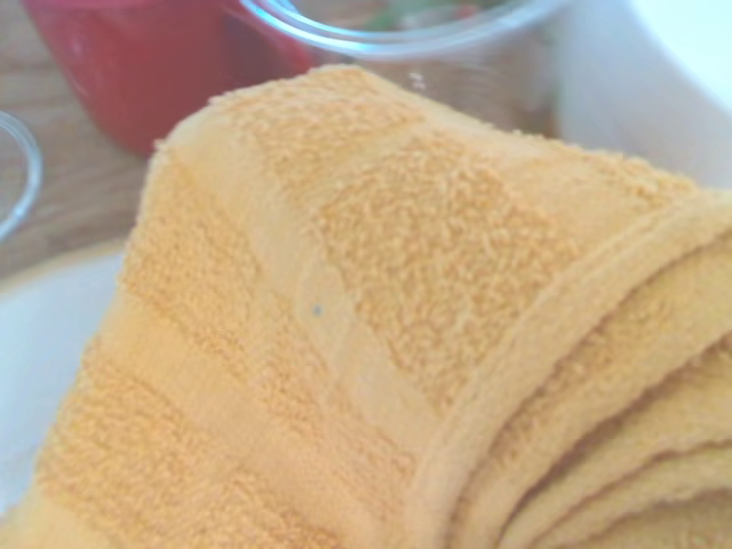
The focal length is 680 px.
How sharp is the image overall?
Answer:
Soft and somewhat blurry
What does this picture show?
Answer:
A folded terry cloth fills most of the view, with a few containers and a wooden surface behind it.
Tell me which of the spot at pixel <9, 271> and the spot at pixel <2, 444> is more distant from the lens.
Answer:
the spot at pixel <9, 271>
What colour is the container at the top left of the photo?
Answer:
The container at the top left is red.
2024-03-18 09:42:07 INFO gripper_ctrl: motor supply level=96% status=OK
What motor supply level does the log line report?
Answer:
96%
